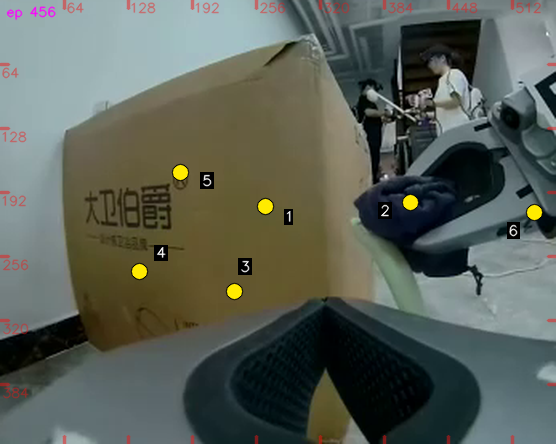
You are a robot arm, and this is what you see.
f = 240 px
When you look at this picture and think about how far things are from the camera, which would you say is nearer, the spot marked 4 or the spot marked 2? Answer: the spot marked 2
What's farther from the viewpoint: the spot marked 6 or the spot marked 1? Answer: the spot marked 1
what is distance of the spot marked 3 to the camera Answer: 0.366 m
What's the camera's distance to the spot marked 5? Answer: 0.377 m
